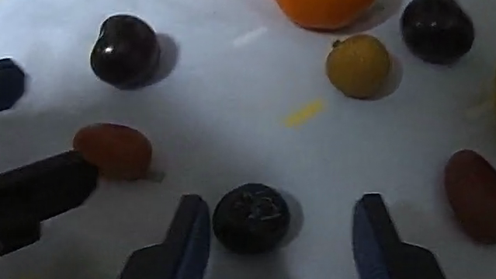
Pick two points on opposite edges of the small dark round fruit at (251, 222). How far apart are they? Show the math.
True size ≈ 2.1 cm
Edge pixels: (251, 183), (251, 255)
Apparent size = 255 - 183 = 72 px
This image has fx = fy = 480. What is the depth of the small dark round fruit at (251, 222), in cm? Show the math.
Depth = focal length × true size / apparent size = 480 × 2.1 / 72 = 14.0 cm
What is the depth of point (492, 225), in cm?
12.4
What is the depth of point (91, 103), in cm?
17.6
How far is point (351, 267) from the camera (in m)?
0.127
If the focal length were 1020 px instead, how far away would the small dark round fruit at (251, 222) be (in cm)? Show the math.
Depth = focal length × true size / apparent size = 1020 × 2.1 / 72 = 29.8 cm
